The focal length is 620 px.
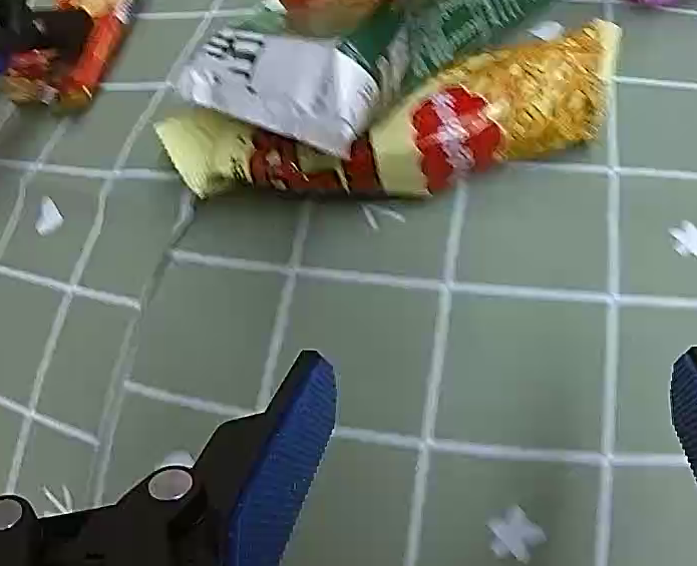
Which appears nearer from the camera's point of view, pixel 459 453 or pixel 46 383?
pixel 459 453

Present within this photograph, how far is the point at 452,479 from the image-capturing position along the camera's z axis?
0.533 ft

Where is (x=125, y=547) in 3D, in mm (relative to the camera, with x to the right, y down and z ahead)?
(-30, 34, 71)

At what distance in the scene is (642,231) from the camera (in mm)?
180

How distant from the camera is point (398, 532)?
0.524 ft

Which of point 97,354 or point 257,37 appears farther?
point 97,354

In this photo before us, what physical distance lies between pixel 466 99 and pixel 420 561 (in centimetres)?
13.6

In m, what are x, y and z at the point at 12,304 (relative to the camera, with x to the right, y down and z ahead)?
(-0.135, 0.012, 0.221)

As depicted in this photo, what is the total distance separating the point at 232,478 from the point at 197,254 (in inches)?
5.36

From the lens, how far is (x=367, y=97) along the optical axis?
0.157 metres

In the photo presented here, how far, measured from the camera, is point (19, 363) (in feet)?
0.685

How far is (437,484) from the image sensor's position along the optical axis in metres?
0.163

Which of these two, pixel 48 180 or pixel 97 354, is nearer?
pixel 97 354

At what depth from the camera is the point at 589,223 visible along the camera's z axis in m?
0.186

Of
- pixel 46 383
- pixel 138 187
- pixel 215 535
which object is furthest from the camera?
pixel 138 187

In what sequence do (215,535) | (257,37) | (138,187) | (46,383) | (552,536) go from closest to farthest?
(215,535), (552,536), (257,37), (46,383), (138,187)

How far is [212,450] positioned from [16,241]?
0.626 feet

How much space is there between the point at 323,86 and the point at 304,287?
0.216ft

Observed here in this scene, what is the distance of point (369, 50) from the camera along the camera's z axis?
15.9cm

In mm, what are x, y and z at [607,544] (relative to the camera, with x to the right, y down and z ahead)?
(64, 72, 145)

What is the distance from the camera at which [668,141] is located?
0.192 meters

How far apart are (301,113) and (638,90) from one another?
13.0 cm

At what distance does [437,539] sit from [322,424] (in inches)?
2.62
